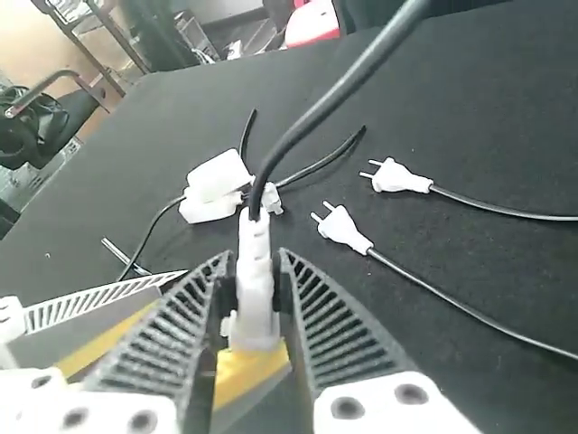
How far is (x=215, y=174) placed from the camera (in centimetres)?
35.2

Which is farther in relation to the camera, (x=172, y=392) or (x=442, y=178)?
(x=442, y=178)

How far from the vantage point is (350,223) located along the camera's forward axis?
29.3cm

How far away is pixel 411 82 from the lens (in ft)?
1.195

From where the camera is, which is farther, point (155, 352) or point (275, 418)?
point (275, 418)

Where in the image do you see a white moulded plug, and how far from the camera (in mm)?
(254, 231), 126 mm

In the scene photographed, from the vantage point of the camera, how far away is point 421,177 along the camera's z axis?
11.23 inches

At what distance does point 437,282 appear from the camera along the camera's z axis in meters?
0.240

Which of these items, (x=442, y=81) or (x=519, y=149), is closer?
(x=519, y=149)

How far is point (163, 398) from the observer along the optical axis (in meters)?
0.075

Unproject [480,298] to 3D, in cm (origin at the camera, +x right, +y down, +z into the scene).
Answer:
(9.9, 4.4, 22.2)

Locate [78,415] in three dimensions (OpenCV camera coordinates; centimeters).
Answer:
(-3.9, 3.6, 7.3)

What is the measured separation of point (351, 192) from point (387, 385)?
0.796 feet

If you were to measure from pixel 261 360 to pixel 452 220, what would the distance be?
17.6 centimetres

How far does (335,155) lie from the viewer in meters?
0.346

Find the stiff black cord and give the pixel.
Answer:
(344,81)

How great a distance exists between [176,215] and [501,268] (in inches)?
11.44

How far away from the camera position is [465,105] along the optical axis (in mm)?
314

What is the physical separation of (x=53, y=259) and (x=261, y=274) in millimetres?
428

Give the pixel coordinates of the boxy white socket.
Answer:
[214, 176]
